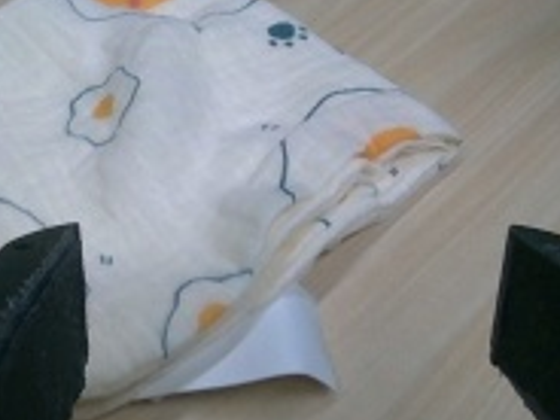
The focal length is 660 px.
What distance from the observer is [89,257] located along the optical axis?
163 millimetres

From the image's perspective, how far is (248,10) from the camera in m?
0.248

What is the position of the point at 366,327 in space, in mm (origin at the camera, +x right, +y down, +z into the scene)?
(23, 31, 178)

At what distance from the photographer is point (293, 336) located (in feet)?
0.534

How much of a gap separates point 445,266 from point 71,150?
11.3 centimetres

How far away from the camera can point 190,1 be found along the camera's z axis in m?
0.249

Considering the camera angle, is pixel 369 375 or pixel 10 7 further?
pixel 10 7

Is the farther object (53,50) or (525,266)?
(53,50)

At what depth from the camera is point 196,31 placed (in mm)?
228

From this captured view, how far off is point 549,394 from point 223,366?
84mm

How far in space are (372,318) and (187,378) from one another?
5.4cm

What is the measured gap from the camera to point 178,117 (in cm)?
19.4

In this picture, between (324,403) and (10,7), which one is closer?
(324,403)

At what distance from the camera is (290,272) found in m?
0.171

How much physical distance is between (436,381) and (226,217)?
0.068 m

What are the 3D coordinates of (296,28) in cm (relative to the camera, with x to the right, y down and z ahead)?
(0.6, -6.6, 24.4)

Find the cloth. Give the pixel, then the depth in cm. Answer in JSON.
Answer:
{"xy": [168, 150], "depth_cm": 18.5}

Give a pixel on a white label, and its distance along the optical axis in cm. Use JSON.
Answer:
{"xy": [269, 357], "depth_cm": 15.7}

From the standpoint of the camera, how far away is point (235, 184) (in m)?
0.183
